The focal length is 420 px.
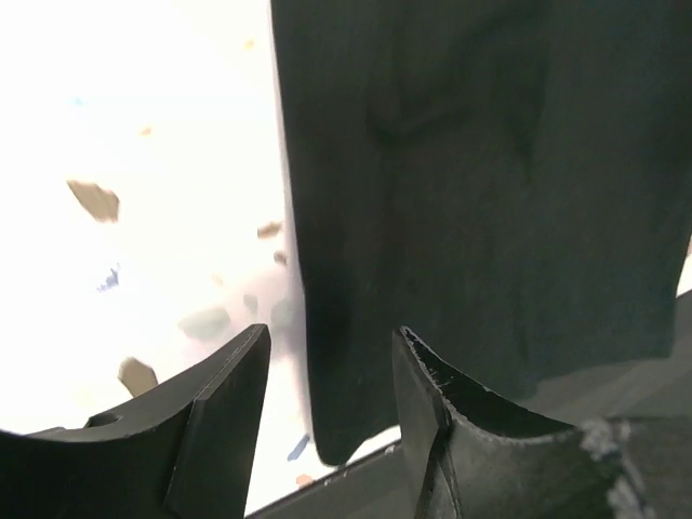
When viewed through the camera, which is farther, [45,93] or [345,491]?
[345,491]

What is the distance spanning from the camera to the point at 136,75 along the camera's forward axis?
13.2 cm

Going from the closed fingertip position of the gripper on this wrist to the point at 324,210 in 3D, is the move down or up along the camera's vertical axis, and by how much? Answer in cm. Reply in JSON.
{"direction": "up", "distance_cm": 4.5}

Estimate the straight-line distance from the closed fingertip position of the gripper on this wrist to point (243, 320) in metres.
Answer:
0.04

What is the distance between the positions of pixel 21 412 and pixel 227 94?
13.6 cm

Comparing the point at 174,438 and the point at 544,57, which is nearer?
the point at 174,438

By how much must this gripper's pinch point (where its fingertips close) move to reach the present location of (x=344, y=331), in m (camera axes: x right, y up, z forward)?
(0.004, -0.006, 0.039)

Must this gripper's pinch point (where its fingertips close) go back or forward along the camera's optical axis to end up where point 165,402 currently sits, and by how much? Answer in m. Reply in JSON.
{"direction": "back", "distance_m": 0.068}

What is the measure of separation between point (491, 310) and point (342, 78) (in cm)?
13.2

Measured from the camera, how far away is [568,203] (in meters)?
0.21

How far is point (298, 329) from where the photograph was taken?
0.591 feet

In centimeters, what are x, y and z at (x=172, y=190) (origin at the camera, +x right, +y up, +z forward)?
(-6.3, 2.5, 14.6)

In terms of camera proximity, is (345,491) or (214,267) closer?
(214,267)

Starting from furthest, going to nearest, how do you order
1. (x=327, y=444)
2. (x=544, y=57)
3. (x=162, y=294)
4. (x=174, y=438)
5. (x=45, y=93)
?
(x=327, y=444)
(x=544, y=57)
(x=162, y=294)
(x=45, y=93)
(x=174, y=438)

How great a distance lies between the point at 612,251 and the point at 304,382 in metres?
0.18

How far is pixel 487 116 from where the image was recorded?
0.18 metres

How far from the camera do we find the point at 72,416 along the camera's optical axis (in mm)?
158

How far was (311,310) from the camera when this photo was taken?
7.02 inches

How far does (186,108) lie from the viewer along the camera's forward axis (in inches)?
5.51

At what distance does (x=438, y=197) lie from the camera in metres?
0.18

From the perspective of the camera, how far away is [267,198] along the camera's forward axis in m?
0.16

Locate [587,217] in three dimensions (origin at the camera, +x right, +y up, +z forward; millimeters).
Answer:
(122, 23, 217)

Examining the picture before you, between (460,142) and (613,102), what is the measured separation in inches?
3.41

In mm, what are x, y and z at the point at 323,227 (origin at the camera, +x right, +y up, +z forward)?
(-12, 14, 168)

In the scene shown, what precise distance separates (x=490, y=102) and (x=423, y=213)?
5.4cm

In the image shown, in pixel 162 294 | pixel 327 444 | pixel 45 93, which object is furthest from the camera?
pixel 327 444

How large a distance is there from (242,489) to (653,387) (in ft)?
0.97
